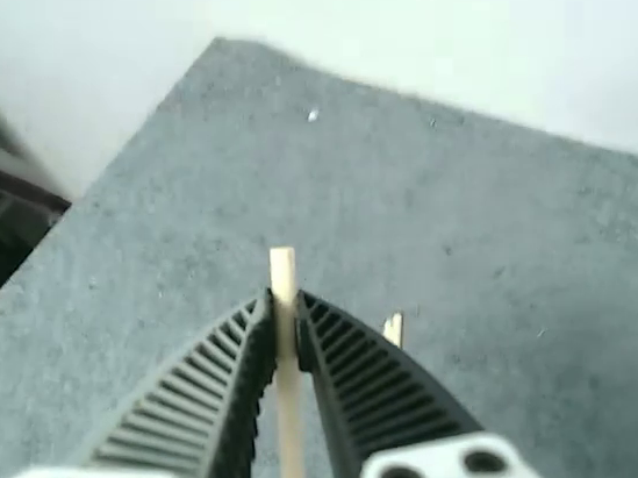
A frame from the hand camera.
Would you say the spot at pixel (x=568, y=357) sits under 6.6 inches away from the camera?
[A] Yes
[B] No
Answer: [B]
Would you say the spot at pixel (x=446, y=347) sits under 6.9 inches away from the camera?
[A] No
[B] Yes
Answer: [A]
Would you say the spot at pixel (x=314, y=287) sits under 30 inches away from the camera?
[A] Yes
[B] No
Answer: [A]
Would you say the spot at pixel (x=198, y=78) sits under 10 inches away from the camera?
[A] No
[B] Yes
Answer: [A]
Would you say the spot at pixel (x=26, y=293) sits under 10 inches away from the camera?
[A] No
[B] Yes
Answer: [A]
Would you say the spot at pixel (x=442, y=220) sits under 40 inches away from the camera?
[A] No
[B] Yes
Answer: [B]
